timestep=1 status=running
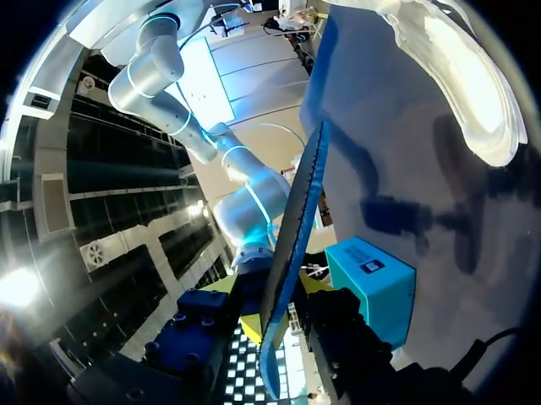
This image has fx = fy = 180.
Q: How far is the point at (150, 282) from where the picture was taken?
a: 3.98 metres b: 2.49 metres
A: a
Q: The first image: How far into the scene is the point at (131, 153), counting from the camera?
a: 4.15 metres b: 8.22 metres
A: a
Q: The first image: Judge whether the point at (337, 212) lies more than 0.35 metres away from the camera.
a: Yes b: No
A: a
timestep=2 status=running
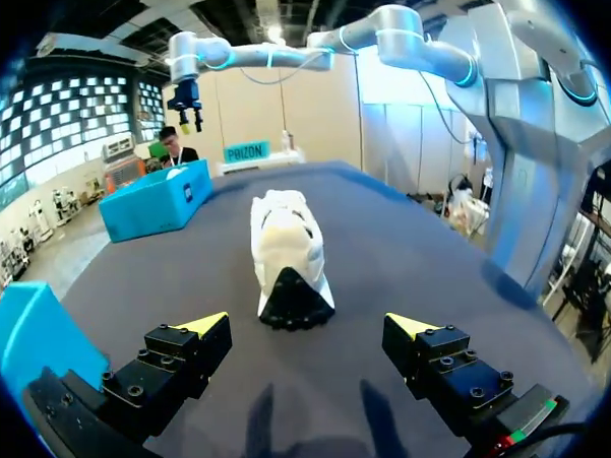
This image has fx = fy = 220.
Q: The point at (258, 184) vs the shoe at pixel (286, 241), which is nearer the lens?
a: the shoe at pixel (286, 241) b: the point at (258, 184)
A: a
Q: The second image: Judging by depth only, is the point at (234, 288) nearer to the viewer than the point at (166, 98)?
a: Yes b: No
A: a
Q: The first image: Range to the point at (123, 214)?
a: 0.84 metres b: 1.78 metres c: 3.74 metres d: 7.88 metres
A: c
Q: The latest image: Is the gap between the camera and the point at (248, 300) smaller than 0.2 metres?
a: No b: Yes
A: a
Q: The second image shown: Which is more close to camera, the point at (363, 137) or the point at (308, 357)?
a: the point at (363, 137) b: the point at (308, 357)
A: b
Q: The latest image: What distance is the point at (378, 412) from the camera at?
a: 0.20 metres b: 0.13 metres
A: b
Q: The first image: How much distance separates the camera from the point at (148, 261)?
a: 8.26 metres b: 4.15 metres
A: b
